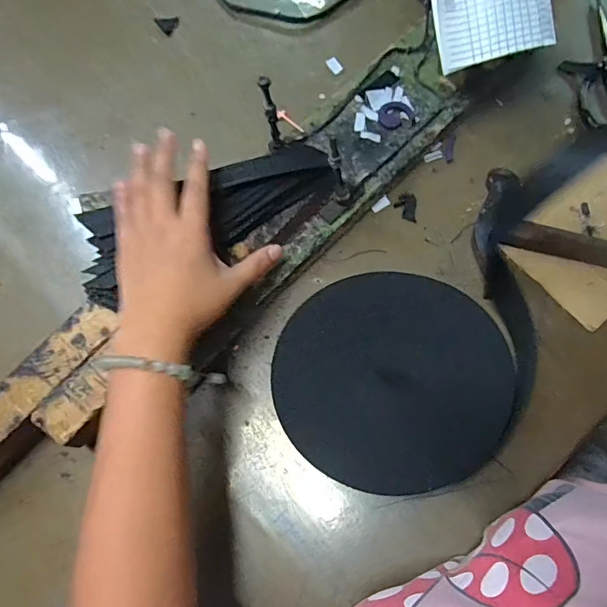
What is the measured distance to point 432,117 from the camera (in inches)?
18.63

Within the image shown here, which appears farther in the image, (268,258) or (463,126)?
(463,126)

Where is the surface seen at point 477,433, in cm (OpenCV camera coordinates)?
(15.5, 11.5, 35.8)

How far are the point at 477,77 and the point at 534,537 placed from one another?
0.454 metres

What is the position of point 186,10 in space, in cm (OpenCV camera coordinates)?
(-11.7, -31.3, 58.9)

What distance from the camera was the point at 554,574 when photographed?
19.2 cm

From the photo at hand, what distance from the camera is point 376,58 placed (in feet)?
1.680

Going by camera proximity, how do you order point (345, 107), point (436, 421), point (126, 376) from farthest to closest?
1. point (345, 107)
2. point (436, 421)
3. point (126, 376)

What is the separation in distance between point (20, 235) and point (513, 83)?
519mm

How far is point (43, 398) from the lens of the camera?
38.7cm

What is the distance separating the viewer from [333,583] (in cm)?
33.5

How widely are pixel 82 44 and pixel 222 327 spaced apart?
37.3 centimetres

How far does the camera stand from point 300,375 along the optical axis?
1.249 feet

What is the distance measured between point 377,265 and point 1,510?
15.37 inches

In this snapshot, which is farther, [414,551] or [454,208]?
[454,208]

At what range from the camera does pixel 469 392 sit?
1.202 feet

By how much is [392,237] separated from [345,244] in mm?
47

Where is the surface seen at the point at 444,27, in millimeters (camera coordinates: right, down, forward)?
(128, -232, 414)

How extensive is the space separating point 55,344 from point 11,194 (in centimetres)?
19.5

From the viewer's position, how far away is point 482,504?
341 mm

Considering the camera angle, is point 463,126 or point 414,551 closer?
point 414,551

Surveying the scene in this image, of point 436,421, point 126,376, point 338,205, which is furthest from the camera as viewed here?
point 338,205

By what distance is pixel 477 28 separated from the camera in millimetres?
409
